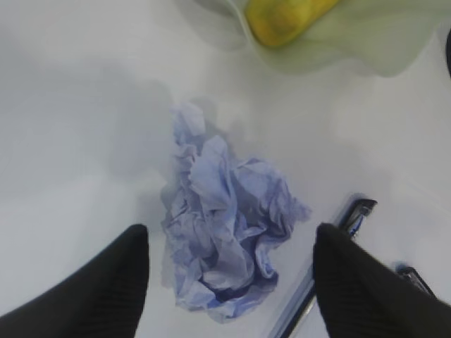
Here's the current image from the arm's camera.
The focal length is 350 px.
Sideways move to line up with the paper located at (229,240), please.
Left 1 mm
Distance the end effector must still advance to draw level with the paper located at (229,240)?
Around 29 mm
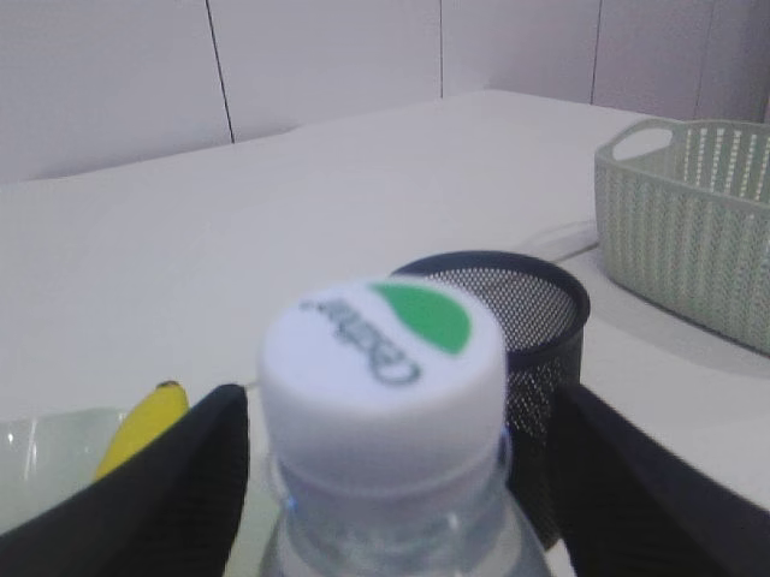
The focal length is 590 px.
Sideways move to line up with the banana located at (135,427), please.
Left 97 mm
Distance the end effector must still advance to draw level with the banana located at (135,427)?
Around 86 mm
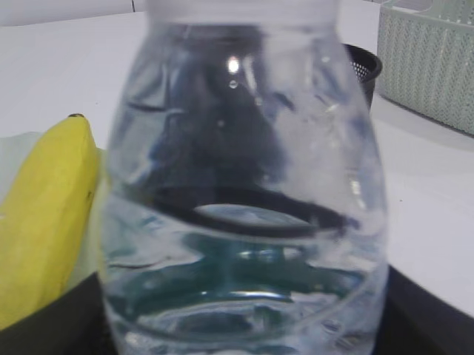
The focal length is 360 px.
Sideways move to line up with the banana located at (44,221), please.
Left 89 mm
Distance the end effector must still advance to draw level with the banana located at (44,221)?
Around 43 mm
